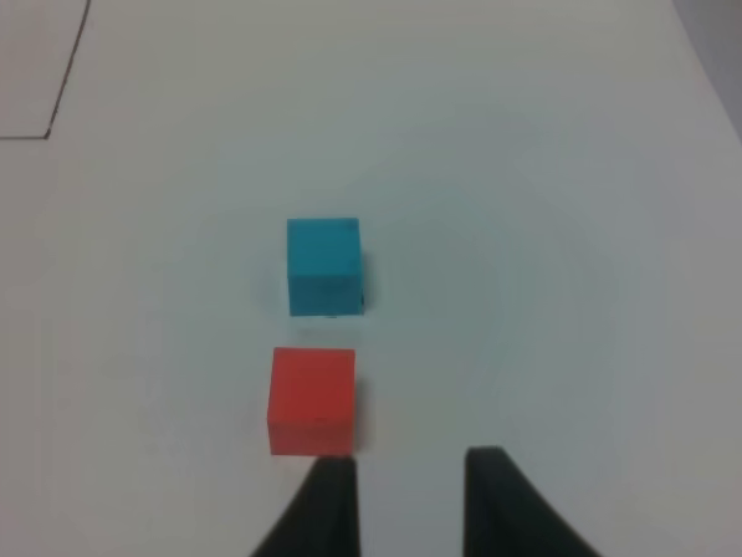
**How far is the blue block from the end effector fingertips in m? Just the number.**
0.294

